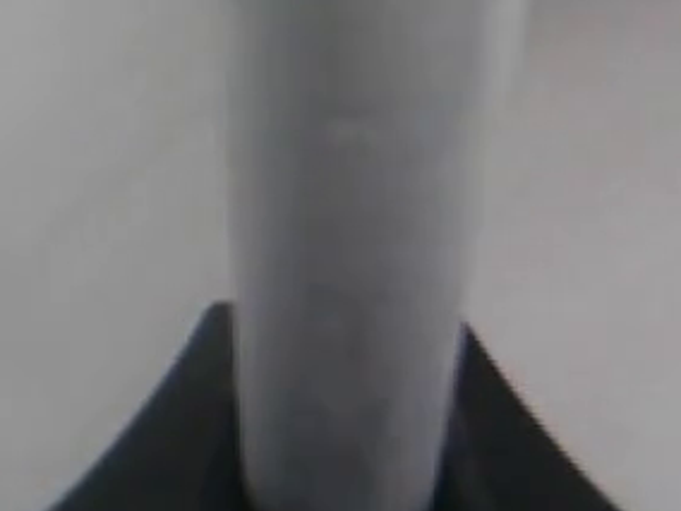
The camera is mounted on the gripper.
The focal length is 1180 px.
> How far does the camera sit from the spot at pixel (58, 327)?
Depth: 416 millimetres.
> depth of the spot at pixel (667, 10)
Depth: 322 millimetres.
> If you measured straight from the spot at pixel (667, 10) to the spot at pixel (646, 63) with a ruler, what would you get?
Around 16 millimetres.
> Please identify which of the spot at pixel (646, 63) and the spot at pixel (99, 289) is nearest the camera.
The spot at pixel (646, 63).
> the camera and the spot at pixel (152, 380) less than 800 millimetres apart? Return a boolean.
true
